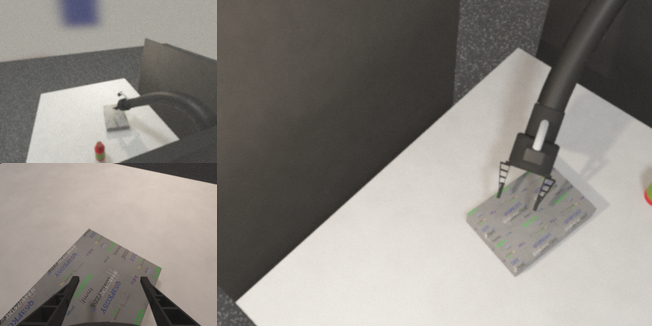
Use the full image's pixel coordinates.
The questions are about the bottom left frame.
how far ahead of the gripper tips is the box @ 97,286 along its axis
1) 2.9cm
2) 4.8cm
1
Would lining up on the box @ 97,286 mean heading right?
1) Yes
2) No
2
